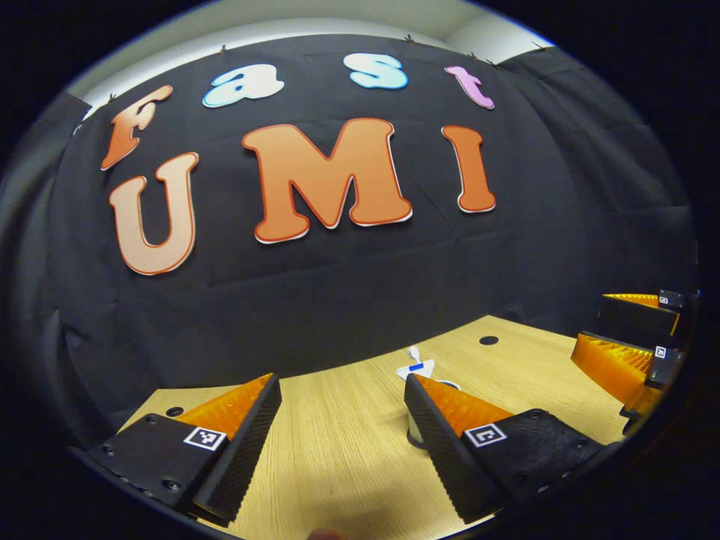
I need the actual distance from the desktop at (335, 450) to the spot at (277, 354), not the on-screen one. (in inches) around 13.4 inches
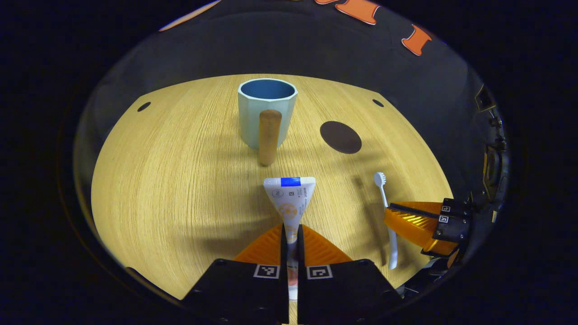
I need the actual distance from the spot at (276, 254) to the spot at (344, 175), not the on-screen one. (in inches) around 7.6 inches
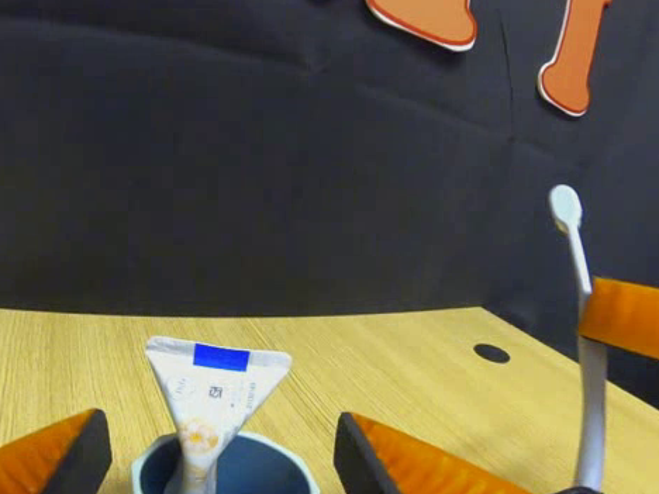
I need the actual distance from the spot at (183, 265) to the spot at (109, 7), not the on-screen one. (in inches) around 12.4 inches
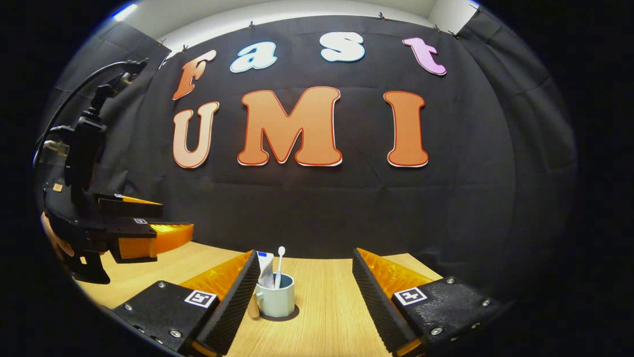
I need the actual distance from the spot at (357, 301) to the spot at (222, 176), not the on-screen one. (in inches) around 25.1 inches
